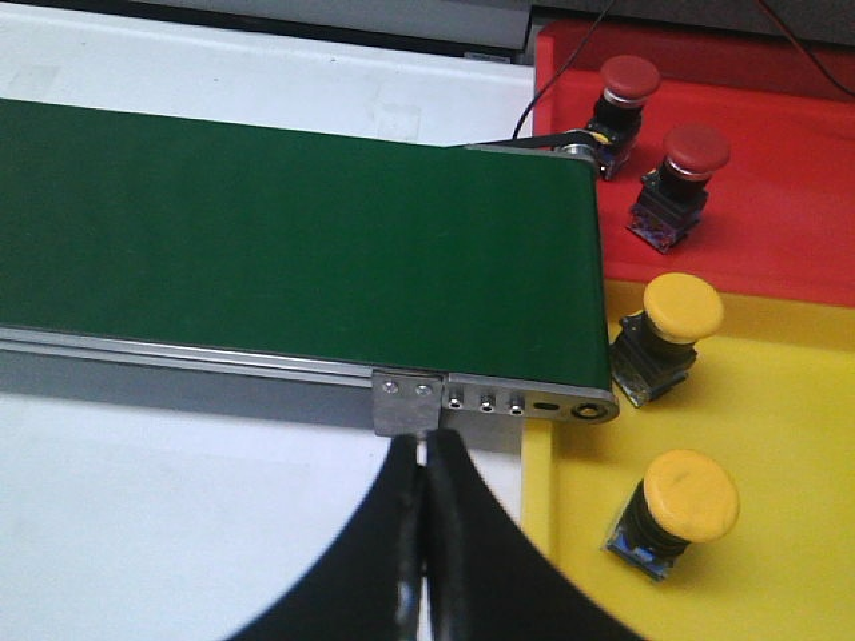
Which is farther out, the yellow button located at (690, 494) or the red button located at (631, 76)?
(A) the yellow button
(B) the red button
B
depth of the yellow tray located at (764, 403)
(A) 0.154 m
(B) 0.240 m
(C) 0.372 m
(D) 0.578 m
C
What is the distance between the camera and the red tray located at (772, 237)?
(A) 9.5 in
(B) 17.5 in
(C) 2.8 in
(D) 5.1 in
B
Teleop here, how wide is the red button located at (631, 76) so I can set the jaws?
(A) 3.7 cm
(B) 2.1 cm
A
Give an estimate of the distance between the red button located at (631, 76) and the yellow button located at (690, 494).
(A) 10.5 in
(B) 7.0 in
A
